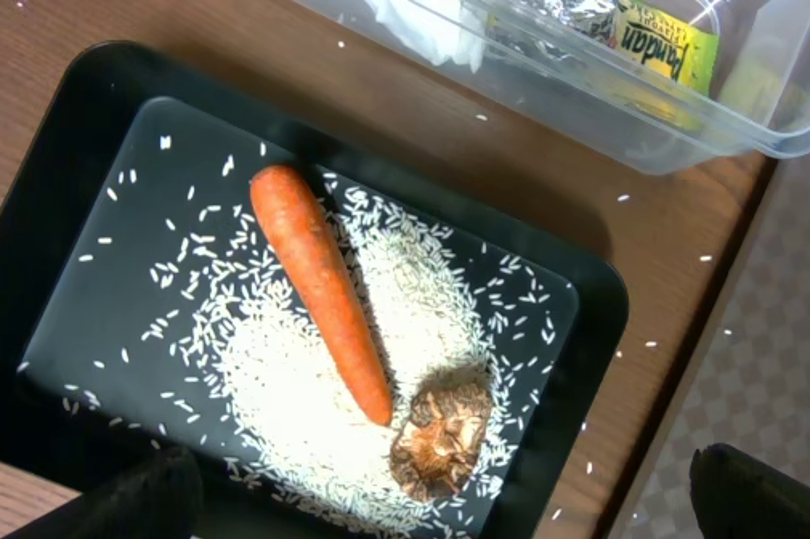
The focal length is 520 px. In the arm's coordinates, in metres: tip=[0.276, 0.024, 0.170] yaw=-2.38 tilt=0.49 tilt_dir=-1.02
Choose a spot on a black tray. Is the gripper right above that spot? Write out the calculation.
Black tray: pixel (53, 297)
Where the gripper would land: (406, 361)
Offset right in the picture ≈ -0.175 m
Offset up in the picture ≈ 0.030 m
Picture right, in the arm's axes = (cos(yaw), sin(yaw)) = (cos(-2.38), sin(-2.38)) = (-0.724, -0.690)
Picture up, in the arm's axes = (-sin(yaw), cos(yaw)) = (0.690, -0.724)
Move = offset right × picture right + offset up × picture up = -0.175 × (-0.724, -0.690) + 0.030 × (0.690, -0.724) = (0.147, 0.099) m
Target = tip + move = (0.276, 0.024) + (0.147, 0.099) = (0.423, 0.123) m
Distance to move = √(0.147² + 0.099²) = 0.177 m
Lined up (within 0.02 m)? 0.177 ≥ 0.02, so no
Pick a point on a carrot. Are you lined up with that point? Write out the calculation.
Carrot: pixel (286, 206)
Where the gripper would land: (406, 361)
Offset right in the picture ≈ -0.058 m
Offset up in the picture ≈ 0.074 m
Picture right, in the arm's axes = (cos(yaw), sin(yaw)) = (cos(-2.38), sin(-2.38)) = (-0.724, -0.690)
Picture up, in the arm's axes = (-sin(yaw), cos(yaw)) = (0.690, -0.724)
Move = offset right × picture right + offset up × picture up = -0.058 × (-0.724, -0.690) + 0.074 × (0.690, -0.724) = (0.093, -0.014) m
Target = tip + move = (0.276, 0.024) + (0.093, -0.014) = (0.369, 0.010) m
Distance to move = √(0.093² + (-0.014)²) = 0.094 m
Lined up (within 0.02 m)? 0.094 ≥ 0.02, so no
